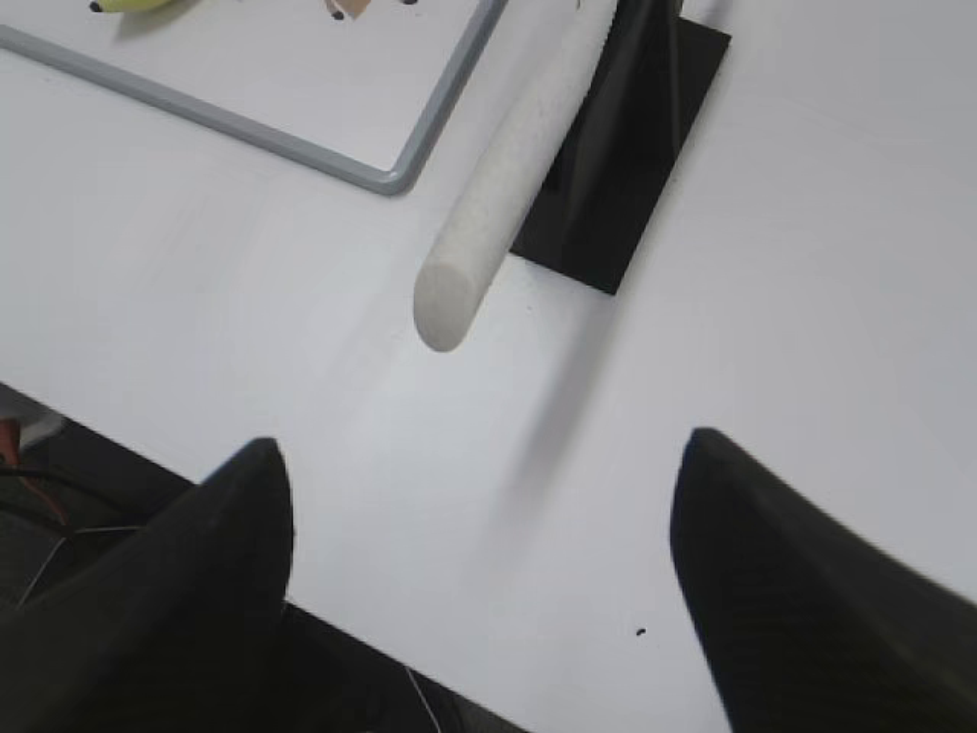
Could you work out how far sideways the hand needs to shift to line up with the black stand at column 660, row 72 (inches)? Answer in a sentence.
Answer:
Measured sideways from the fingers, the position of the black stand at column 660, row 72 is 3.1 inches to the right.
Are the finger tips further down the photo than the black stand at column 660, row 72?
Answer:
Yes.
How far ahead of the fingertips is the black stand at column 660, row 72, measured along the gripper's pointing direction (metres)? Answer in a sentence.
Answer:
Looking down the gripper's axis, the fingertips are behind the black stand at column 660, row 72 by 0.230 metres.
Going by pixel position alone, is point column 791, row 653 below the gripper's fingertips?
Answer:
Yes.
